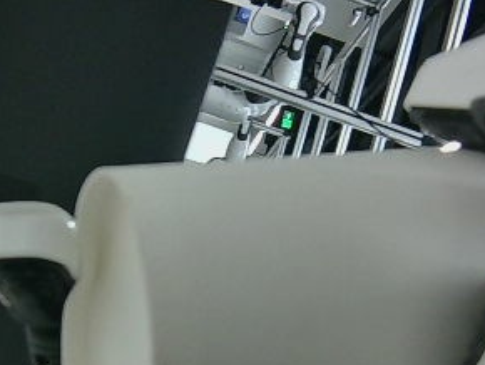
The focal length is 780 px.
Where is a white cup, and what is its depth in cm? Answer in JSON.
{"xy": [270, 315], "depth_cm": 11.0}
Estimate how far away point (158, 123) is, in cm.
63.4
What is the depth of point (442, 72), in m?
0.13
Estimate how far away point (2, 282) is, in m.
0.16
